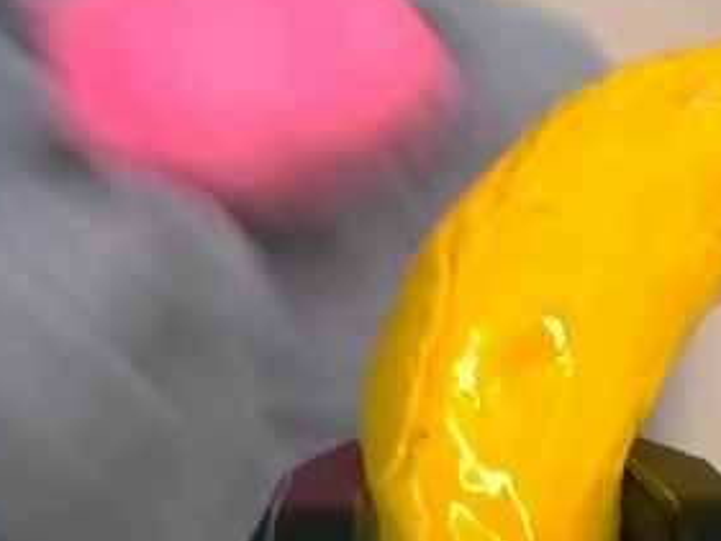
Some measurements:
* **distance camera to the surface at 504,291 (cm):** 8.4
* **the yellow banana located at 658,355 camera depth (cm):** 8.5
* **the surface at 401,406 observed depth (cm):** 8.0
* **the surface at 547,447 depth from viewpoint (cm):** 7.7
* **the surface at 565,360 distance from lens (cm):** 8.1
